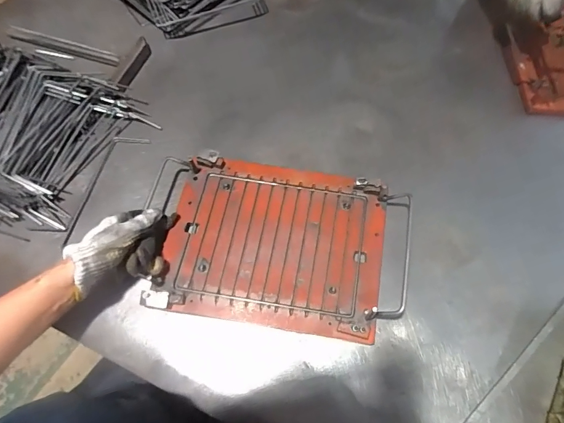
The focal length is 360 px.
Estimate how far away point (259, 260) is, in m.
0.496
